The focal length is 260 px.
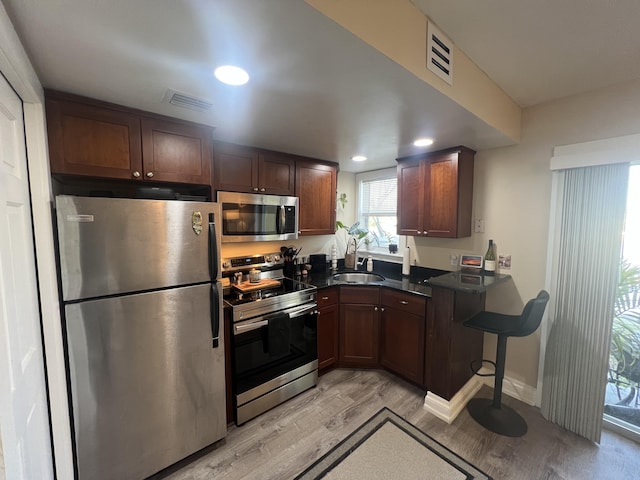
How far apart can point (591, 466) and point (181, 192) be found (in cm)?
338

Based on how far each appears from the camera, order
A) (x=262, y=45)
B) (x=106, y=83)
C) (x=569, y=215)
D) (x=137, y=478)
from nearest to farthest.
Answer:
(x=262, y=45), (x=106, y=83), (x=137, y=478), (x=569, y=215)

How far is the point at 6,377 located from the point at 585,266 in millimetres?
3193

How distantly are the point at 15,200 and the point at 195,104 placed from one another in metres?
0.94

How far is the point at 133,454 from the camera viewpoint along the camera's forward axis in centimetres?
156

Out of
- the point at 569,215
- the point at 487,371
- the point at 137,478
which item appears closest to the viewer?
the point at 137,478

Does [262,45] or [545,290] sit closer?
[262,45]

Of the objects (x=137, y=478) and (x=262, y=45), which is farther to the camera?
(x=137, y=478)

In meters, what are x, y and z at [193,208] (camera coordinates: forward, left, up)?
(1.67, 0.80, 0.20)

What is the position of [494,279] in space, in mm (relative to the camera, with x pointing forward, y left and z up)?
(2270, -1499, -339)

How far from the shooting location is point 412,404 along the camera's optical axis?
229cm

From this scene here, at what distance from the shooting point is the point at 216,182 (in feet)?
7.07

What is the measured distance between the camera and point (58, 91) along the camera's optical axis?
53.6 inches

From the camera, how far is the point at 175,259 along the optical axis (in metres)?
1.62

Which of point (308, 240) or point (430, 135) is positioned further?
point (308, 240)

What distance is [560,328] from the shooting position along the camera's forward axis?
2.09 m

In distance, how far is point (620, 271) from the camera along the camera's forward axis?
6.25 feet

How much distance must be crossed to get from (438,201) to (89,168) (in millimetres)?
2625

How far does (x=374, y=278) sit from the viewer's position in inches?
122

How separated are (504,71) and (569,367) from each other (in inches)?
87.6

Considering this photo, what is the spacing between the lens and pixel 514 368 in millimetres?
2395

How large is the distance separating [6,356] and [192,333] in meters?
0.89

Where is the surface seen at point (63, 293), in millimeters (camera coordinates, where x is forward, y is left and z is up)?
(1338, 1299, -271)
